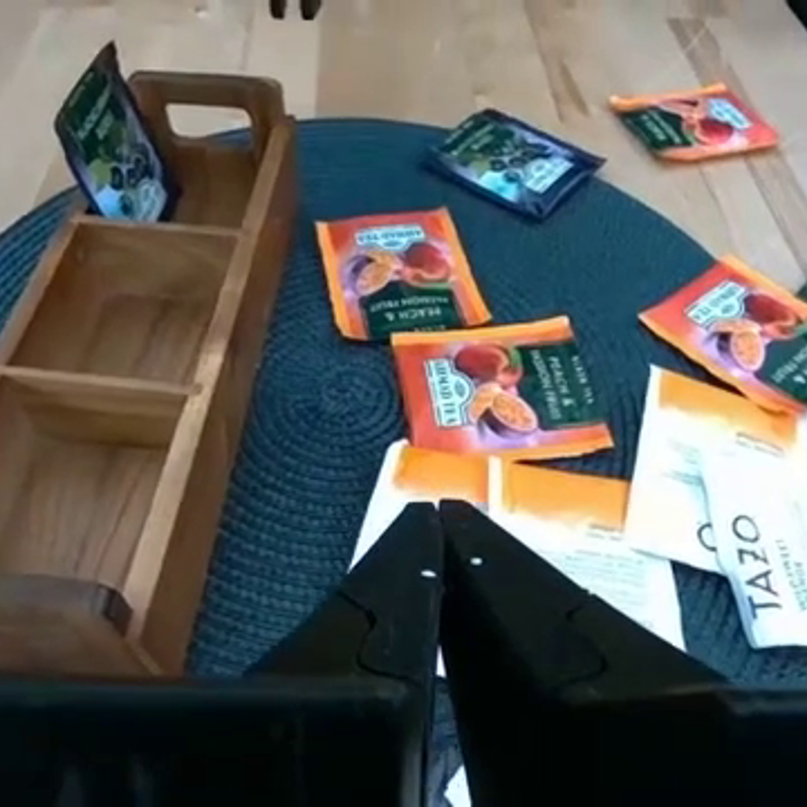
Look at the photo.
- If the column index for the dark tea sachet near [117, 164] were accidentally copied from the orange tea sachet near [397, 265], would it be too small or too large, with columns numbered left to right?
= too large
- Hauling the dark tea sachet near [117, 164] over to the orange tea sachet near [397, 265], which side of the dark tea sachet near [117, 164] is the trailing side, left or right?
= left
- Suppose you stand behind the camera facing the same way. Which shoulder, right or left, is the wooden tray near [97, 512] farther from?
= right
